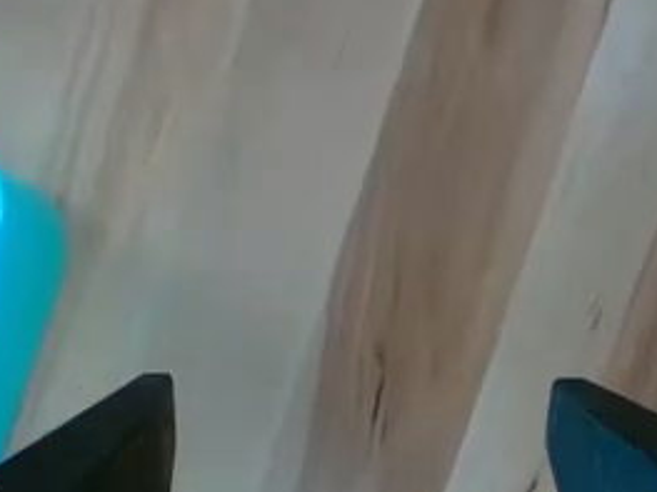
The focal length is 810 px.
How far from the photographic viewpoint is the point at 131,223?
0.219 m

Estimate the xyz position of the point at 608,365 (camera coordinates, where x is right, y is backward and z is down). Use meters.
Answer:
(0.067, -0.195, 0.029)

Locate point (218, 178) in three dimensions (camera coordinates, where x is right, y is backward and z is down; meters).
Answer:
(-0.030, -0.216, -0.018)

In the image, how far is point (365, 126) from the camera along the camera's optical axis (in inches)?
8.28

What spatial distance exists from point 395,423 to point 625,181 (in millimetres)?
81

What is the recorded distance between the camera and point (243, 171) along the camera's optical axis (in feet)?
0.706

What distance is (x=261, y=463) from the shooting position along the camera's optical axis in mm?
208

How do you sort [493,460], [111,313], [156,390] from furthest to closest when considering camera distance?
[111,313]
[493,460]
[156,390]

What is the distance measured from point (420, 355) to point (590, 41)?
8.7 centimetres

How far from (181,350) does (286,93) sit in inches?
2.90

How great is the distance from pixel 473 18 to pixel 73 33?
0.110m

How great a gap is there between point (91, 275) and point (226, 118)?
0.187 ft

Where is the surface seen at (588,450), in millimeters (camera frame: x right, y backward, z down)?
(30, -94, 24)

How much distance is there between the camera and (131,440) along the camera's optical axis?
84 millimetres

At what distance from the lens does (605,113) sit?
0.656ft

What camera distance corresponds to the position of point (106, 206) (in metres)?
0.221

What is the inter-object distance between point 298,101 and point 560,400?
0.430ft

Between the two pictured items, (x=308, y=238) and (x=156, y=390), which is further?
(x=308, y=238)

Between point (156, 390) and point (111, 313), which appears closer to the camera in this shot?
point (156, 390)

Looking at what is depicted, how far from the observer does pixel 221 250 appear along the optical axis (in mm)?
214

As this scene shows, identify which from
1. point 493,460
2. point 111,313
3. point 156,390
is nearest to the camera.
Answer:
point 156,390

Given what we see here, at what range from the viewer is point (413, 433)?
0.201m

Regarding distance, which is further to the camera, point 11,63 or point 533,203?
point 11,63
